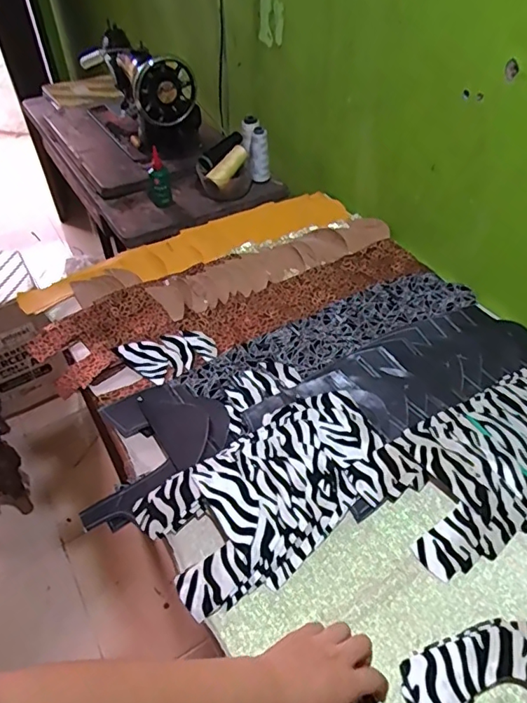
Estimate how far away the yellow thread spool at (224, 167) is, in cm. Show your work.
Edge pixels: (211, 182), (245, 149)
Real size ~ 10.1 cm
Size in the image = sqrt((245 - 211)**2 + (182 - 149)**2) = 47 px
Focal length ~ 510 px
Depth = focal length * real size / size in the image = 510 * 10.1 / 47 = 109.6 cm
